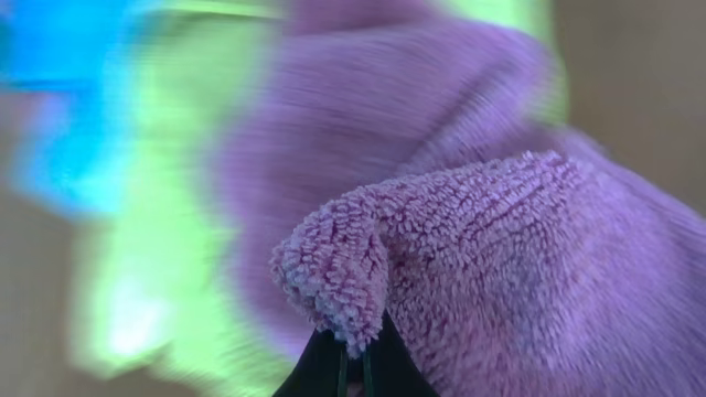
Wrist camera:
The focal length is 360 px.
What's the z-distance of the surface at x=704, y=242 from the camera? -> approximately 0.111 metres
Estimate depth: the surface at x=474, y=121. -> approximately 0.130 metres
which is nearer, the surface at x=348, y=330 or the surface at x=373, y=43 -> the surface at x=348, y=330
Please report the distance between the lens and the surface at x=680, y=82. -> approximately 0.123 metres
Tell me the distance from the viewpoint to the surface at x=482, y=243. -> approximately 0.121 metres
Range to the surface at x=639, y=367? -> approximately 0.116 metres
how far is the surface at x=474, y=121 from the surface at x=348, y=330 in real life -> approximately 0.091 metres
